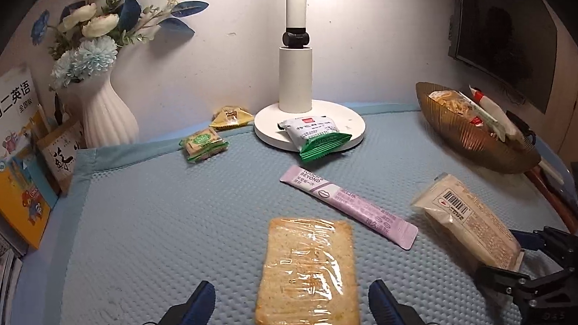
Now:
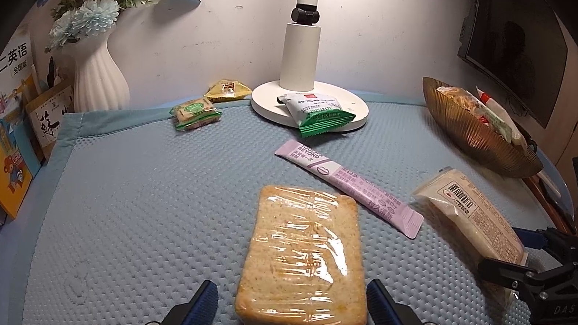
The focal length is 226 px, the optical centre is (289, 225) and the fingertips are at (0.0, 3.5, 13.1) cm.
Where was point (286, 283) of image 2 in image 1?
[294, 300]
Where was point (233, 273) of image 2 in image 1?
[251, 292]
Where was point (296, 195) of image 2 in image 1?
[299, 225]
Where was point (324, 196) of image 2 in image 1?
[323, 223]
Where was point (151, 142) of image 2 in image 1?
[164, 174]
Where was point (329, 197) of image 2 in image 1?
[326, 223]
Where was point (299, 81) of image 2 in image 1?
[297, 102]
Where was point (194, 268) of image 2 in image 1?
[218, 289]
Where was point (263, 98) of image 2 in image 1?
[265, 125]
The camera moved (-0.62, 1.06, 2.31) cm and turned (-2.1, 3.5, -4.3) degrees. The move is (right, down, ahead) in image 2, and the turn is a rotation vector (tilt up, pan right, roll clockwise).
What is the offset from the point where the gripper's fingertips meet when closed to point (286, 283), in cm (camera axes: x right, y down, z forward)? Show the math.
Same point in image 1: (294, 300)
Lens distortion: too large to triangulate
Depth by eye ≈ 8.9 cm
Right of the camera = (x − centre x) × depth ÷ focal length = (286 − 289) × 8.9 ÷ 226 = -0.1 cm
Down from the camera = (y − centre y) × depth ÷ focal length = (283 − 225) × 8.9 ÷ 226 = 2.3 cm
Offset = (right, down, depth) − fingertips = (-0.1, 2.3, 8.9) − (0.0, 3.5, 13.1) = (-0.1, -1.2, -4.2) cm
Is that point where the fingertips would close? no
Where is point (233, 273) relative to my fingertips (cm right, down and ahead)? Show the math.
Same point in image 1: (251, 292)
Lens distortion: small
Without the rotation = (251, 292) rotated by (2.1, -3.5, 4.3) degrees = (232, 280)
Disparity in y = 280 − 273 = 7 px, too small to triangulate
Depth by eye ≈ 12.7 cm
Right of the camera ≈ -3.3 cm
Down from the camera ≈ 2.8 cm
Offset = (right, down, depth) − fingertips = (-3.3, 2.8, 12.7) − (0.0, 3.5, 13.1) = (-3.3, -0.7, -0.4) cm
Is that point where the fingertips would close? maybe
